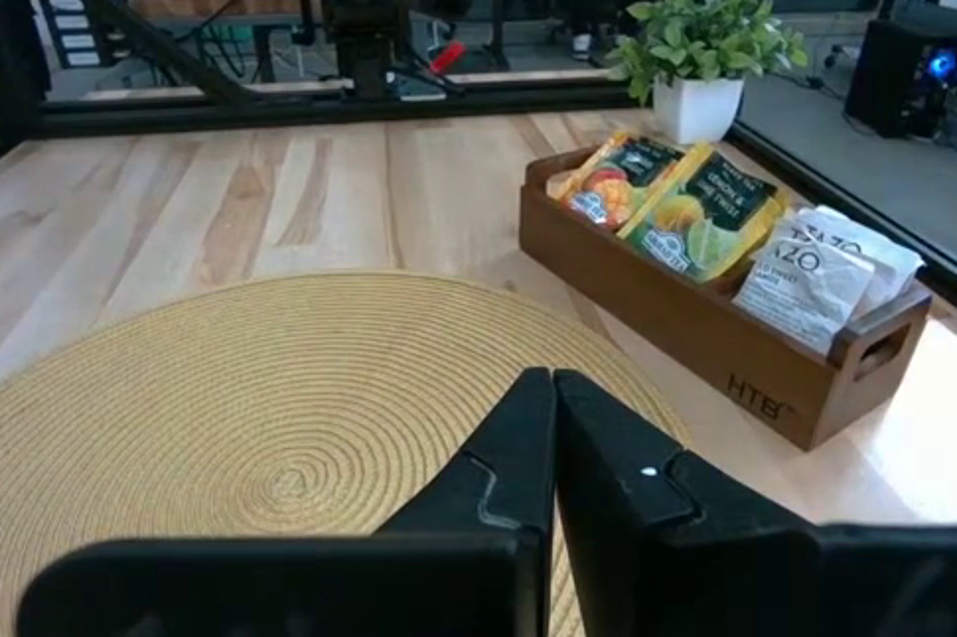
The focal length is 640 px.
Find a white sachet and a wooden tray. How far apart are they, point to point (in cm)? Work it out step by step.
White sachet: at (809, 279), depth ~ 29.2 cm
Wooden tray: at (806, 389), depth ~ 29.4 cm
Offset across the image ~ 5.1 cm
Depth offset = 29.4 - 29.2 = 0.2 cm
Straight-line distance = sqrt(offset across the image**2 + depth offset**2) = sqrt(5.1**2 + 0.2**2) = 5.1 cm
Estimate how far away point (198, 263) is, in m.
0.448
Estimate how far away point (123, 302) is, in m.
0.406
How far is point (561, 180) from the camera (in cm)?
45.5
